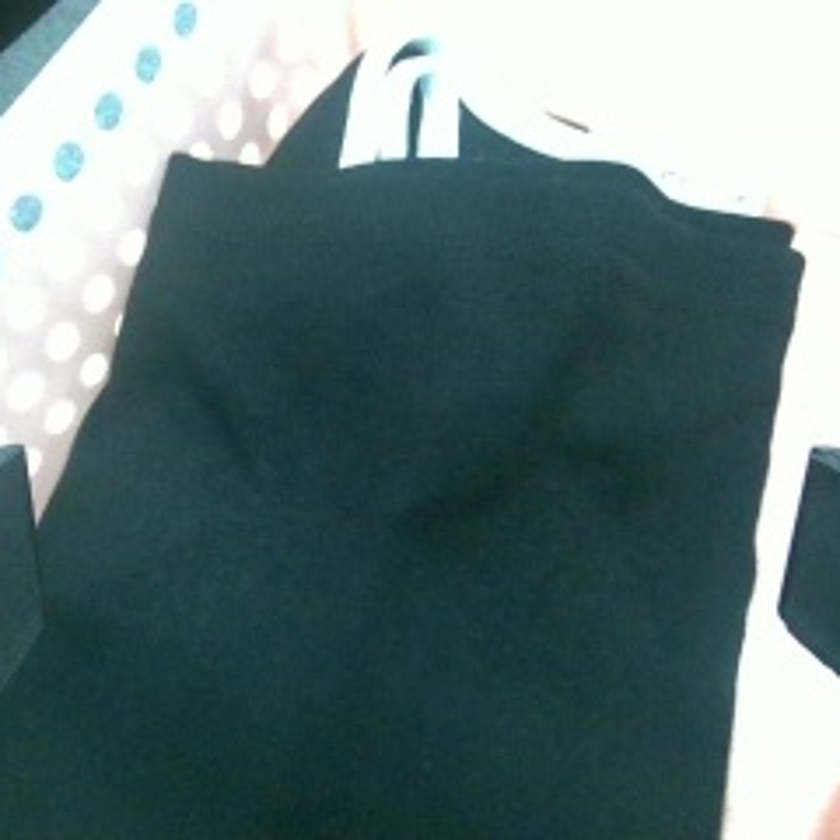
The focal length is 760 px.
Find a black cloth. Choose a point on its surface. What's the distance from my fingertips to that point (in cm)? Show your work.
Where the fingertips would meet: pixel (404, 478), depth ≈ 11.2 cm
Black cloth: pixel (393, 533), depth ≈ 17.3 cm
Ahead = object depth - fingertip depth = 17.3 - 11.2 = 6.1 cm
Right of the fingertips ≈ 0.2 cm
Down from the fingertips ≈ 1.7 cm
Straight-line distance = sqrt(ahead^2 + right^2 + down^2) = sqrt(6.1^2 + 0.2^2 + 1.7^2) = 6.3 cm
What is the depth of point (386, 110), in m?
0.188
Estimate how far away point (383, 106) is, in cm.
18.8
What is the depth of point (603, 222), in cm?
16.6
